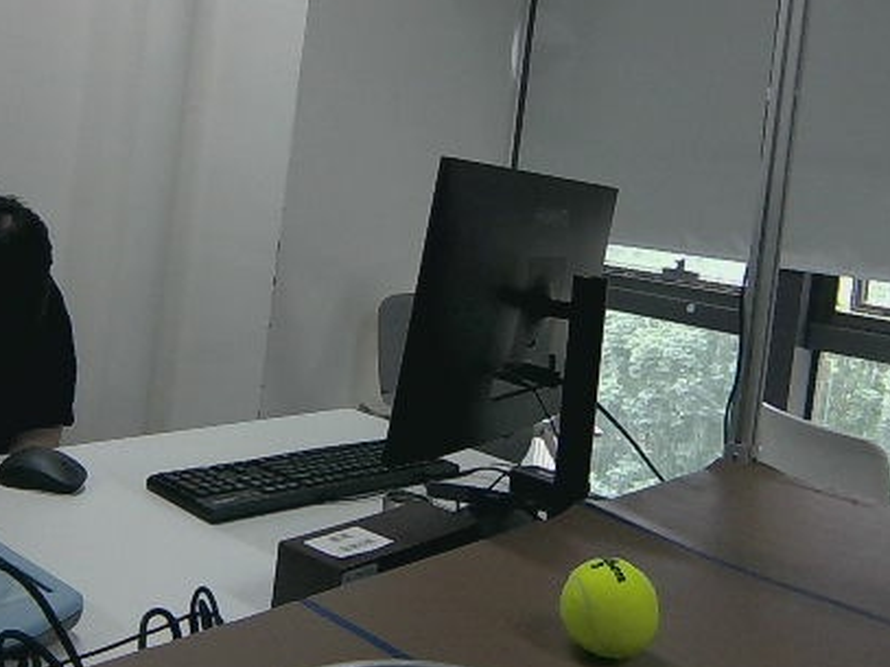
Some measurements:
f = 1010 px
<question>Can you tell how far the ball at pixel column 609, row 609 is from the camera? Measure in meters.</question>
<answer>0.709 meters.</answer>
<question>How wide must the gripper open to fit around the ball at pixel column 609, row 609? Measure in meters.</question>
<answer>0.067 meters.</answer>
